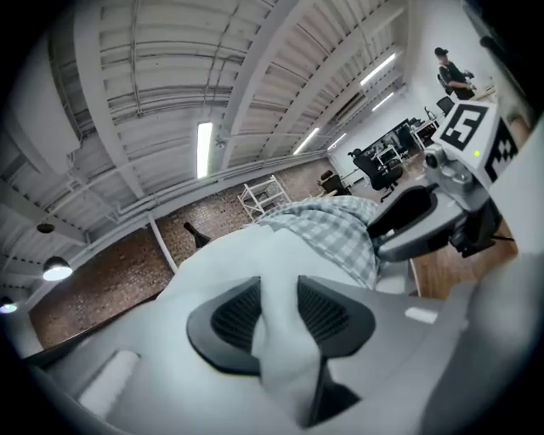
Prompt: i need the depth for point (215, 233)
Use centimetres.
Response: 280.6 cm, roughly.

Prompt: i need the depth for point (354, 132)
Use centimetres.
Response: 434.9 cm, roughly.

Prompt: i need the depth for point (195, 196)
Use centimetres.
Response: 282.2 cm, roughly.

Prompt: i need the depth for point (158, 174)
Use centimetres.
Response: 200.1 cm, roughly.

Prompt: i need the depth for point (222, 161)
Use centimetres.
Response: 259.5 cm, roughly.

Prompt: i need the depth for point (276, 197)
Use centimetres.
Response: 359.1 cm, roughly.

